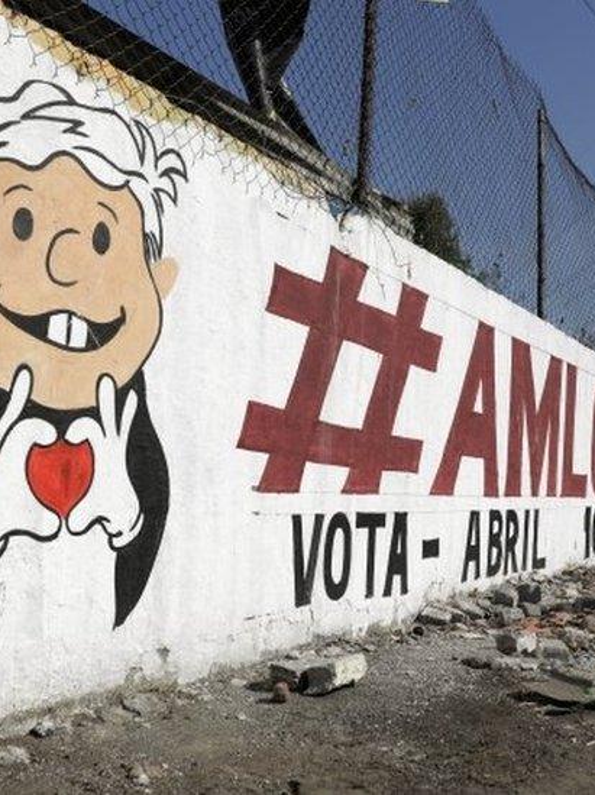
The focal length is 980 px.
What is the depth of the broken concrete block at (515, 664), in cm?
458.8
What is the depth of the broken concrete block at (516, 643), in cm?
486.7
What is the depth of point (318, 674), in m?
3.936
